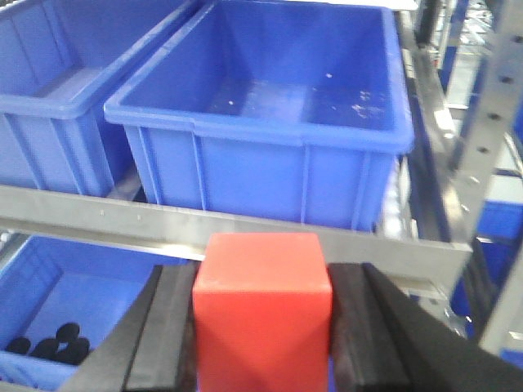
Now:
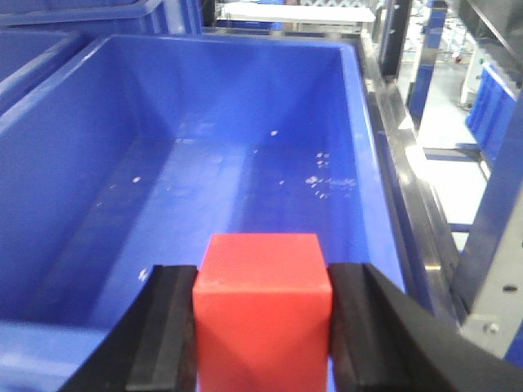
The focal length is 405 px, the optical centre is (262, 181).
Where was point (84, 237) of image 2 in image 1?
hidden
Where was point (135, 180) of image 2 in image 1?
[229, 102]
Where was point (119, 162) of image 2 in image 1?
[217, 93]
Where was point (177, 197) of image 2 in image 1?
[260, 114]
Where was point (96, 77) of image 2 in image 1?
[209, 27]
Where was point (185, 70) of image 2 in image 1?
[267, 26]
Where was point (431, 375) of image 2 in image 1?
on the gripper
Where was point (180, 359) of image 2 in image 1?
on the gripper
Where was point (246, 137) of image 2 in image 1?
[307, 79]
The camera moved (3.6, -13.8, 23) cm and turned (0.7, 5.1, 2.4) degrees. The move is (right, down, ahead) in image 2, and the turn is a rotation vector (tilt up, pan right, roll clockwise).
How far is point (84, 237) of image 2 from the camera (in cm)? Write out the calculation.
Same point in image 1: hidden, so can't triangulate
Estimated depth ≈ 48.8 cm
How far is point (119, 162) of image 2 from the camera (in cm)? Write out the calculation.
Same point in image 1: (217, 93)
Lens distortion: small
Corrected for the turn = (217, 93) rotated by (-0.7, -5.1, -2.4) degrees = (177, 100)
Disparity in y = 100 - 162 = -62 px
Pixels from centre = 100 - 181 = -81 px
Depth = (focal length · move down - pixels from centre · move ahead) / disparity = (405 · (-13.8) - (-81) · 23) / (-62) = (-5589 - (-1863)) / (-62) = -3726 / (-62) = 60.1 cm
